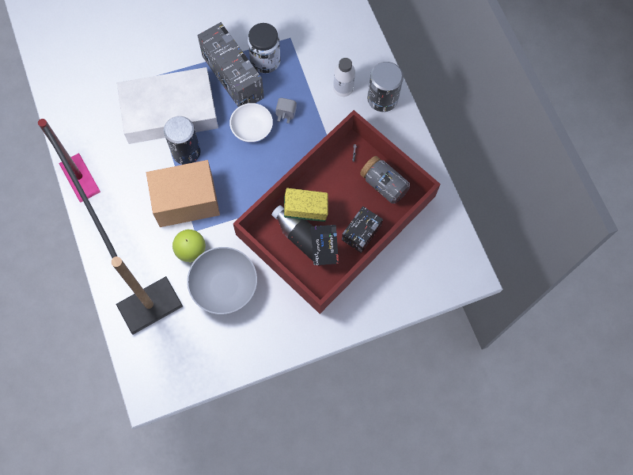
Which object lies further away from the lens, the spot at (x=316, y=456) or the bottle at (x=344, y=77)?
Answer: The spot at (x=316, y=456).
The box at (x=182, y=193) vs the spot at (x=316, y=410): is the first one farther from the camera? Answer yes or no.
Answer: No.
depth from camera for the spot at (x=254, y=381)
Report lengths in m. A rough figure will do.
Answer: 1.7 m.
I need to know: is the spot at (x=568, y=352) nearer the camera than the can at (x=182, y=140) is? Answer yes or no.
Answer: No.
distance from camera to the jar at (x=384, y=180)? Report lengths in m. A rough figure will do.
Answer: 1.8 m.
